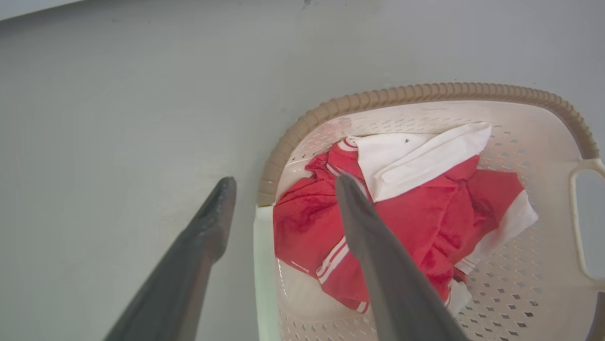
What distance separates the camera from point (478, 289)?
0.977 ft

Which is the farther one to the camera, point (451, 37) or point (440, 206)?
point (451, 37)

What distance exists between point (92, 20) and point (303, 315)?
16.50 inches

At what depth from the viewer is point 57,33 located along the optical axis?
0.896 feet

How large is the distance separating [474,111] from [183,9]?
0.345 m

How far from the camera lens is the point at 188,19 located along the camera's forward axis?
307 millimetres

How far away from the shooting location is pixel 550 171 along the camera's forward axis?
9.88 inches

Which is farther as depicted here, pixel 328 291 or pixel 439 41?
pixel 439 41

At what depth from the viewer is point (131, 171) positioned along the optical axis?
0.287 m

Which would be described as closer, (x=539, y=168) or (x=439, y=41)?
(x=539, y=168)

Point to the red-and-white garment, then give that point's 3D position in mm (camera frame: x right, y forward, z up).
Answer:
(428, 212), at (134, 275, -44)

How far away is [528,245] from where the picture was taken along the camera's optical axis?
27.4 cm

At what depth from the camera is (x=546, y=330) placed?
0.776 feet

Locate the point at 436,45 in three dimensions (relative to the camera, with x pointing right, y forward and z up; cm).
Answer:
(20.2, 38.3, 18.8)

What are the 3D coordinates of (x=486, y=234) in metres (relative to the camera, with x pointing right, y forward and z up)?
(0.211, 0.294, -0.073)

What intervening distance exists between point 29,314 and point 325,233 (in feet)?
1.117

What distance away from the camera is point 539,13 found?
427mm

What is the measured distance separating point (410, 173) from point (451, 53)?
23.7 centimetres
